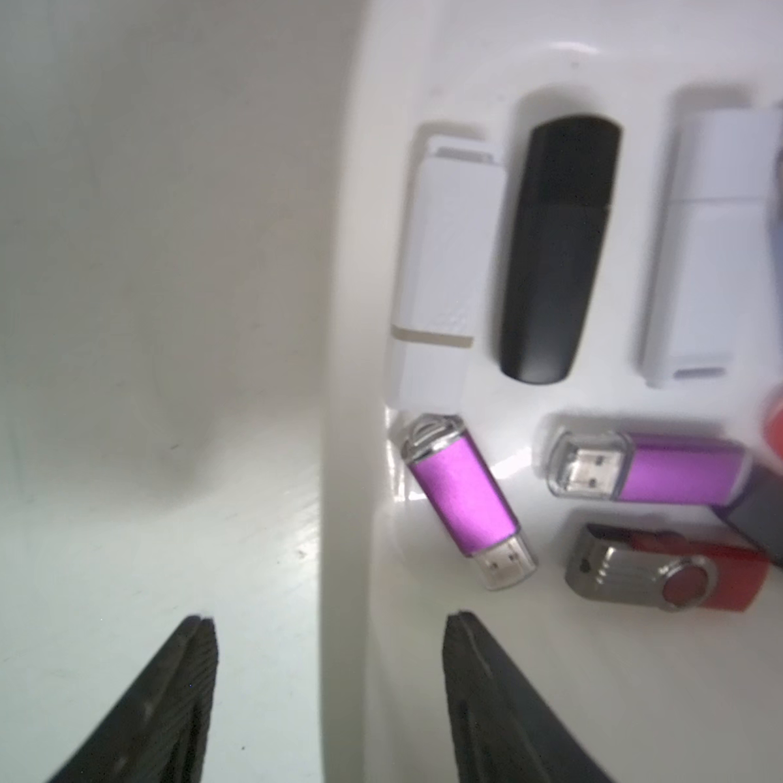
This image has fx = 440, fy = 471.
What distance separates the cropped usb flash drive at (572, 151) from the camera, in mm? Leave out the unit.
Answer: 89
the cropped usb flash drive at (572, 151) how wide
In mm, please. Leave out the unit.
Answer: 18
